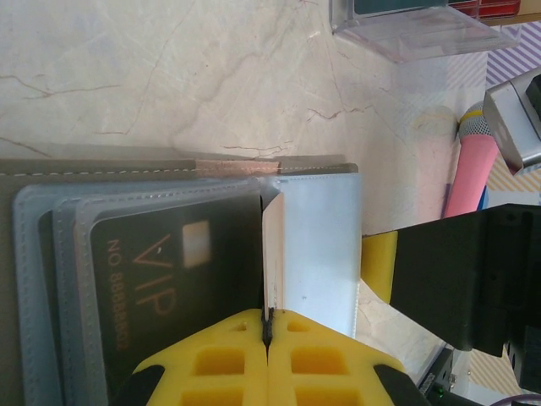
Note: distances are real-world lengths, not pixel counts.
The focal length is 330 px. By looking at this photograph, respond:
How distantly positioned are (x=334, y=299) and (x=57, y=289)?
0.390 ft

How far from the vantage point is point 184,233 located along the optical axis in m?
0.097

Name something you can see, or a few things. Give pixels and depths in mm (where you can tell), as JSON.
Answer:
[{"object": "black card", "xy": [169, 278], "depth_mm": 93}, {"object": "thin leaf", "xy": [270, 245]}, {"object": "open card holder", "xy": [84, 169], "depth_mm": 79}, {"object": "pale card", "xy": [317, 245], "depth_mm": 147}]

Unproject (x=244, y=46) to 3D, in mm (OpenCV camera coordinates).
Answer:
(-7, -55, 115)

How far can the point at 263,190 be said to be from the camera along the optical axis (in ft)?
0.409

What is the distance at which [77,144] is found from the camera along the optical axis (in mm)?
77

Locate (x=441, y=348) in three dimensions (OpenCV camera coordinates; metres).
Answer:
(0.217, 0.179, 0.406)

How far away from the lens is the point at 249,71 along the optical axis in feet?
0.387

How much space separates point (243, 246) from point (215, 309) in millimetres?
23

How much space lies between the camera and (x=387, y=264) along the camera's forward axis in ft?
0.517

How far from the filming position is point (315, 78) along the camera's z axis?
0.150 metres

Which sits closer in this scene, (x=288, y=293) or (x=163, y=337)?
(x=163, y=337)

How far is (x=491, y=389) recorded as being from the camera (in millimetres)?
575

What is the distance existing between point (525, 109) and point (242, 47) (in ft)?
0.418

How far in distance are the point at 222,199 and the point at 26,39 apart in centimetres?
6.3

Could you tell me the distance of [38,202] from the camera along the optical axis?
72 mm

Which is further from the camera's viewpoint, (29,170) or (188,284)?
(188,284)

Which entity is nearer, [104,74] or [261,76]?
[104,74]
